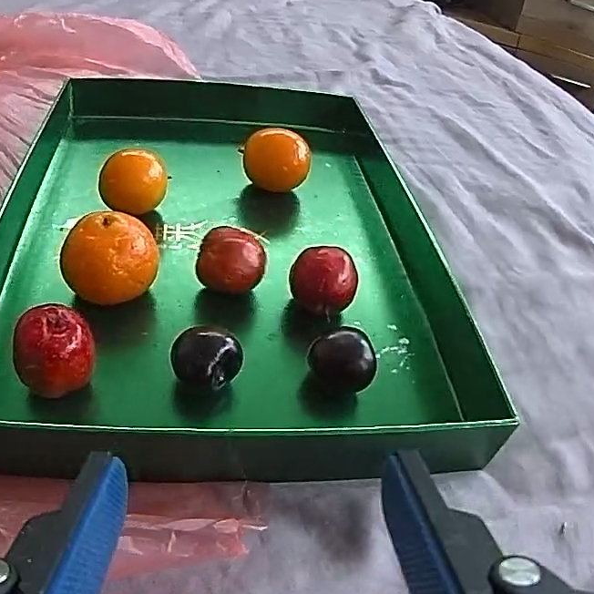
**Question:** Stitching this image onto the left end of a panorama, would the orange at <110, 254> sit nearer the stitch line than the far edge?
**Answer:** no

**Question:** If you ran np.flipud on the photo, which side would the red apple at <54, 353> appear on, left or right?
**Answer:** left

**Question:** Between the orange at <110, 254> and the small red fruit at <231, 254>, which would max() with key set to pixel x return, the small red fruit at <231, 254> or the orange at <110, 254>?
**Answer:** the small red fruit

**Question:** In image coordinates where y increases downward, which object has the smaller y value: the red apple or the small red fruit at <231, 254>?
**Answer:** the small red fruit

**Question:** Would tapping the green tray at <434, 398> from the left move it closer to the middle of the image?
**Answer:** no

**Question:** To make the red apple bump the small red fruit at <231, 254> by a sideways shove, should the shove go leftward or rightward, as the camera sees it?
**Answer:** rightward

